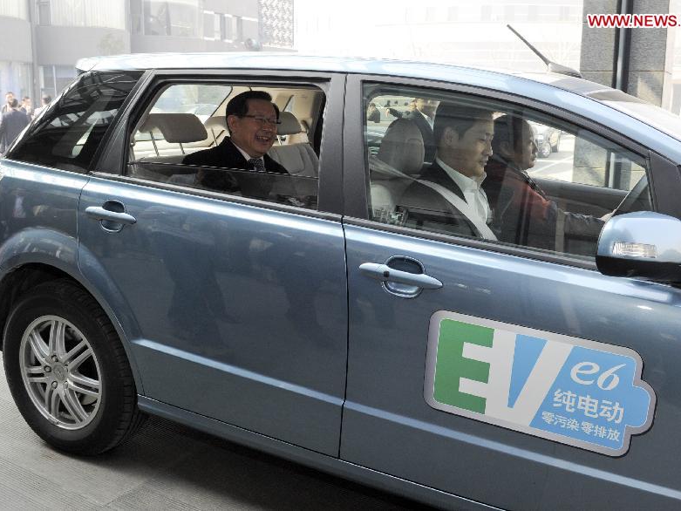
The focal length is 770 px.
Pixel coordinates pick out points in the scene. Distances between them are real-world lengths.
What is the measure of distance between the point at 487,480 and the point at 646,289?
0.69m

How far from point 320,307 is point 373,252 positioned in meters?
0.25

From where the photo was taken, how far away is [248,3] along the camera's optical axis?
157ft

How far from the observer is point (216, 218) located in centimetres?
259

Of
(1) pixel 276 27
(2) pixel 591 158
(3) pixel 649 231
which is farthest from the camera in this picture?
(1) pixel 276 27

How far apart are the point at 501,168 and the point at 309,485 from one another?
1.50 meters

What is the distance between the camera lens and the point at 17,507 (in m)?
2.85

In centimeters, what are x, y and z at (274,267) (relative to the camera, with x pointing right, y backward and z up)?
(-21, -245, -4)

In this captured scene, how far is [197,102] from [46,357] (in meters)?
1.21

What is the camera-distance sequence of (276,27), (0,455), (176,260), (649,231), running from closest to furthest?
(649,231), (176,260), (0,455), (276,27)

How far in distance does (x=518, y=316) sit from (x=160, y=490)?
1692mm

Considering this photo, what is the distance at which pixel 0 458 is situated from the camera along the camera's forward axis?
10.5 feet

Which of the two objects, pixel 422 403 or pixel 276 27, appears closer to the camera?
pixel 422 403

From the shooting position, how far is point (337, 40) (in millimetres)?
5641

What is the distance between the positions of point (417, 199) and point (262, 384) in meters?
0.80

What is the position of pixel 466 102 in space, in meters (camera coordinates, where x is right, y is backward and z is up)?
(0.37, -2.26, 0.45)

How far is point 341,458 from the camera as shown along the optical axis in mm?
2424

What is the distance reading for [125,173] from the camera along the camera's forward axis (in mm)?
2902

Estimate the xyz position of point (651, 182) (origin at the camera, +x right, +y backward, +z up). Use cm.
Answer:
(80, -198, 19)

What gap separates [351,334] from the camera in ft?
7.53

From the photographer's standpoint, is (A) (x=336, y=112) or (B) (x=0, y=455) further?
(B) (x=0, y=455)

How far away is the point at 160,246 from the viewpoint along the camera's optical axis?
268 centimetres
